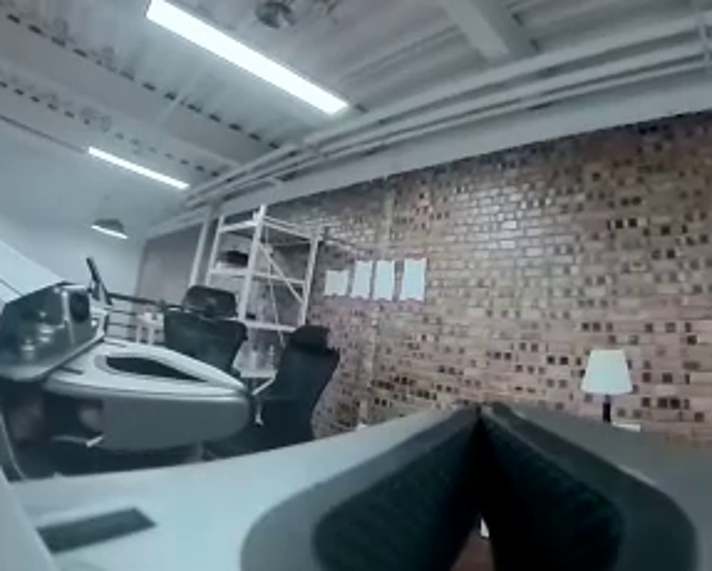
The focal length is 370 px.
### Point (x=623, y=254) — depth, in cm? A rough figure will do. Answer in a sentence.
The estimated depth of point (x=623, y=254) from the camera is 152 cm.

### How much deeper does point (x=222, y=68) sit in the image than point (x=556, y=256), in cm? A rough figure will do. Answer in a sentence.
The depth of point (x=222, y=68) minus the depth of point (x=556, y=256) comes out to 106 cm.

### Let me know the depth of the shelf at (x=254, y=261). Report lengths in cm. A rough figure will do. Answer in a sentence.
In camera coordinates, the shelf at (x=254, y=261) has a depth of 317 cm.

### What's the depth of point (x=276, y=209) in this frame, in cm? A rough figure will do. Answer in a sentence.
The distance from the camera to point (x=276, y=209) comes out to 444 cm.

